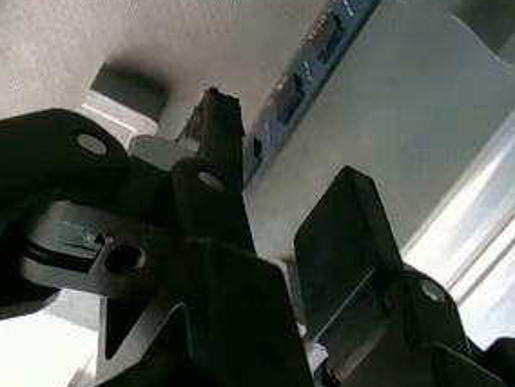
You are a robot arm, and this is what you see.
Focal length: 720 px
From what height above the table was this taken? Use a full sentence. The camera is 6.3 inches above the table.
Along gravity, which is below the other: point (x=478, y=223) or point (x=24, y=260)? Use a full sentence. The one that's lower is point (x=478, y=223).
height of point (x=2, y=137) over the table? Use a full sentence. Relative to the table, the height of point (x=2, y=137) is 2.6 inches.
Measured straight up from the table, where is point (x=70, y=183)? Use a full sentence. Measured up from the table, point (x=70, y=183) is at 2.7 inches.
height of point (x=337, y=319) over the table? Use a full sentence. Measured up from the table, point (x=337, y=319) is at 2.3 inches.
